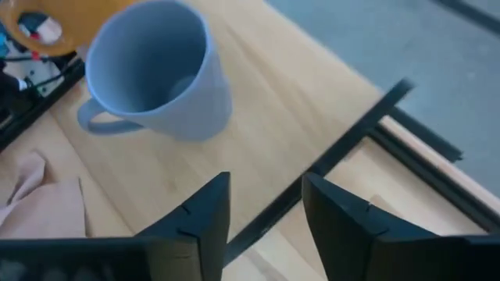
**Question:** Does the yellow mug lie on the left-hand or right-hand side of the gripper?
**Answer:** It's left for the yellow mug.

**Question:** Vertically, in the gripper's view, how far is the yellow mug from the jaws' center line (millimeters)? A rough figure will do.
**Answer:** Offset is 85 mm up.

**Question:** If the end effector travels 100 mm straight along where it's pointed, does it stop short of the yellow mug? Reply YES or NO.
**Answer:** YES

